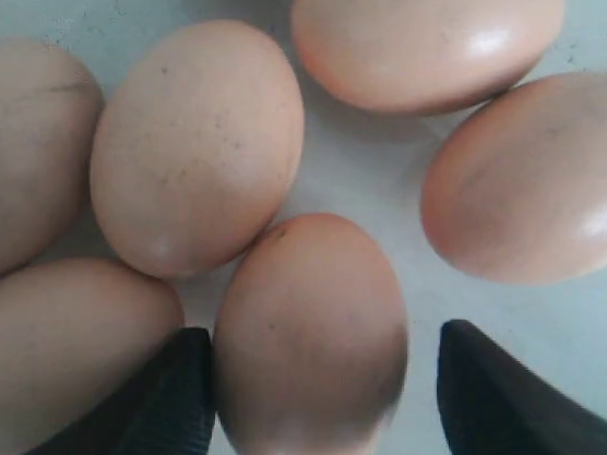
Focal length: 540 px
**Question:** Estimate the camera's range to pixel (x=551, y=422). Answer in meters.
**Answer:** 0.077 meters from the camera.

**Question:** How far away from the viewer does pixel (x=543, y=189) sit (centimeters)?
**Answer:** Its depth is about 10.4 centimeters.

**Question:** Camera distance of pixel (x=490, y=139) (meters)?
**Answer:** I'd say 0.109 meters.

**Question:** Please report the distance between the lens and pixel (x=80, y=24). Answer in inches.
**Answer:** It's 5.8 inches away.

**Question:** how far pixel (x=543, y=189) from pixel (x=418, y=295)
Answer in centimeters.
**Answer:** Looks like 5.6 centimeters.

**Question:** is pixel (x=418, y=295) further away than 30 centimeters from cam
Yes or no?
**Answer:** no

